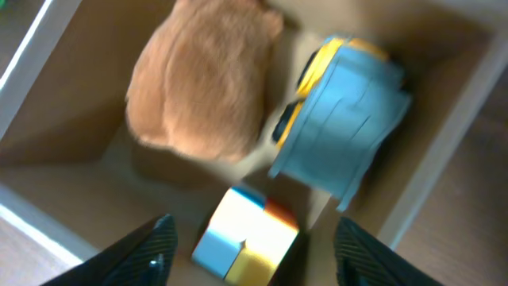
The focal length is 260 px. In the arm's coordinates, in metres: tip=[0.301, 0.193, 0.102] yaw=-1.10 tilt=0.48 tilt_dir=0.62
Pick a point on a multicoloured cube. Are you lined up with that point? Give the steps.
Multicoloured cube: at (251, 233)
Where the gripper would land: (259, 207)
Error right in the picture ≈ -0.004 m
Error up in the picture ≈ -0.015 m
Picture right, in the arm's axes = (cos(yaw), sin(yaw)) = (cos(-1.10), sin(-1.10)) = (0.454, -0.891)
Picture up, in the arm's axes = (-sin(yaw), cos(yaw)) = (0.891, 0.454)
Move = error right · picture right + error up · picture up = -0.004 · (0.454, -0.891) + (-0.015) · (0.891, 0.454) = (-0.015, -0.003) m
New position = tip + move = (0.301, 0.193) + (-0.015, -0.003) = (0.286, 0.190) m
Distance to move = √((-0.015)² + (-0.003)²) = 0.015 m
Lined up (within 0.02 m)? 0.015 < 0.02, so yes
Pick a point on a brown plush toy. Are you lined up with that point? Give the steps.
Brown plush toy: at (196, 91)
Where the gripper would land: (259, 207)
Error right in the picture ≈ -0.030 m
Error up in the picture ≈ 0.060 m
Picture right, in the arm's axes = (cos(yaw), sin(yaw)) = (cos(-1.10), sin(-1.10)) = (0.454, -0.891)
Picture up, in the arm's axes = (-sin(yaw), cos(yaw)) = (0.891, 0.454)
Move = error right · picture right + error up · picture up = -0.030 · (0.454, -0.891) + 0.060 · (0.891, 0.454) = (0.040, 0.054) m
New position = tip + move = (0.301, 0.193) + (0.040, 0.054) = (0.341, 0.247) m
Distance to move = √(0.040² + 0.054²) = 0.067 m
Lined up (within 0.02 m)? 0.067 ≥ 0.02, so no
